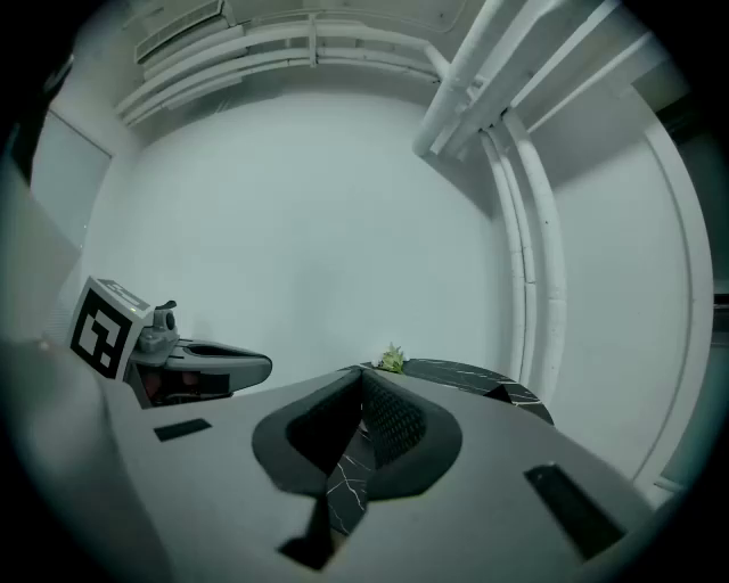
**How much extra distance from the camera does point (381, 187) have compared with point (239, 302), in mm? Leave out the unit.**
127

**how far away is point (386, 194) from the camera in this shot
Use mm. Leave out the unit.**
889

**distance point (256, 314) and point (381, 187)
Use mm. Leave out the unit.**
952

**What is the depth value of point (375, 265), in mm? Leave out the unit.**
863

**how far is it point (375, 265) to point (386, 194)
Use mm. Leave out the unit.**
423

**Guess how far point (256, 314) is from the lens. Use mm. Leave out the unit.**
771

